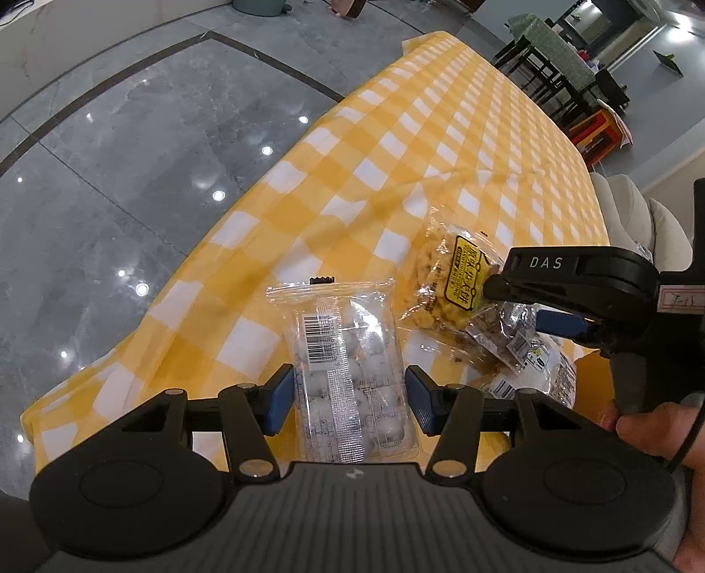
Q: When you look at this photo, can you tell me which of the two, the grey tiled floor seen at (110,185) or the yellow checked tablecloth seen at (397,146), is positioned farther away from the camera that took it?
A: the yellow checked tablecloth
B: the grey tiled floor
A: B
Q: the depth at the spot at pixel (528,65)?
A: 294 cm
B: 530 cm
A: A
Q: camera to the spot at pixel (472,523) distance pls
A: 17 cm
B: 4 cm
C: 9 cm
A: B
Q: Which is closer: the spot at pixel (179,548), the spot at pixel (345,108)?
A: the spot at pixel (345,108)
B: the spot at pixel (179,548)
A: B
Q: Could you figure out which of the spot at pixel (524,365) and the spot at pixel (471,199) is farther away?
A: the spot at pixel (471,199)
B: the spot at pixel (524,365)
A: A
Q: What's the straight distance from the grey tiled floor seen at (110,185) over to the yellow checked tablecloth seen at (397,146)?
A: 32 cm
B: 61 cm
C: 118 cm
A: B
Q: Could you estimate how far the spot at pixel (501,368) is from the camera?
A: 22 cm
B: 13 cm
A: A
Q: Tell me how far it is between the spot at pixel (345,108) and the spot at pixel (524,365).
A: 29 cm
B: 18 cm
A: A
